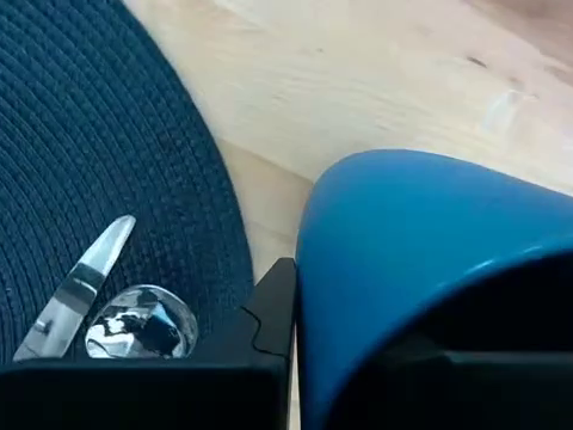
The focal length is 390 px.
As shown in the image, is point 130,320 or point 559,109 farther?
point 559,109

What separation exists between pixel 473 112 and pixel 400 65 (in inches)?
1.42

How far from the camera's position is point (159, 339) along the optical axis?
0.468 ft

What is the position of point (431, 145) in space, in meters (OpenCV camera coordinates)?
(0.060, -0.029, 0.164)

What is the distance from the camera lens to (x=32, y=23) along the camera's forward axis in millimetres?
146

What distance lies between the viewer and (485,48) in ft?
0.524

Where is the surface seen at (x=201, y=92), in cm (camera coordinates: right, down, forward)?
(-3.4, -4.9, 15.5)

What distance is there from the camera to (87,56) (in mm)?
149

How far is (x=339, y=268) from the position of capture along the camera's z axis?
3.15 inches

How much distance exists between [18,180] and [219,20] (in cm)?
10.4

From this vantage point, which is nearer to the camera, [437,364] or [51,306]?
[437,364]

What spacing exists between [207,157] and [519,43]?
0.134 metres

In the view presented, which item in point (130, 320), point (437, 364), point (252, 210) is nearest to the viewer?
point (437, 364)

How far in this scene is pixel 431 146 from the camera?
0.164 metres

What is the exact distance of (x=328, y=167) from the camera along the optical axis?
0.532ft

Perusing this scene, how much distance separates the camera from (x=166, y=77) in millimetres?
152

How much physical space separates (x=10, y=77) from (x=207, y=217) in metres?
0.095

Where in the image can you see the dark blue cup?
(463,281)
